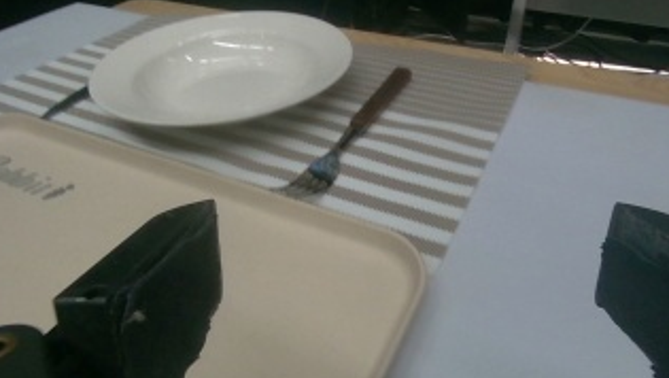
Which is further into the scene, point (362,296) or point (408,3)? point (408,3)
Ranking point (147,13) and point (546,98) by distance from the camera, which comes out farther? point (147,13)
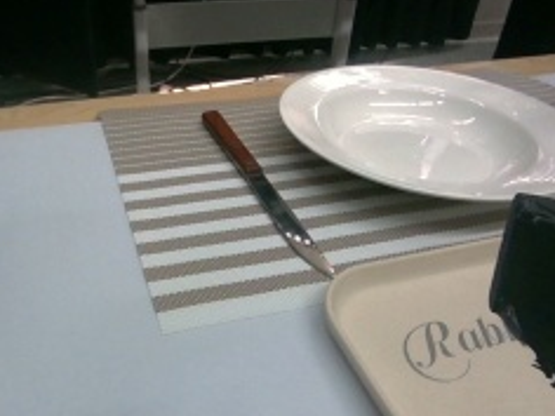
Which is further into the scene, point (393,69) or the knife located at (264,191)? point (393,69)
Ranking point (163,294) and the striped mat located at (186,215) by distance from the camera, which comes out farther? striped mat located at (186,215)
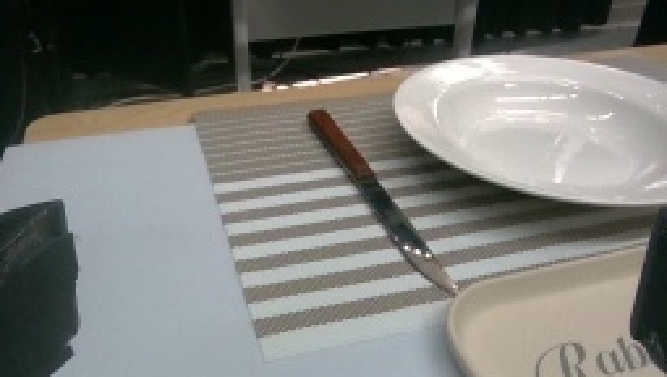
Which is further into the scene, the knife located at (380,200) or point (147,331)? knife located at (380,200)
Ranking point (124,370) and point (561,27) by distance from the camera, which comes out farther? point (561,27)
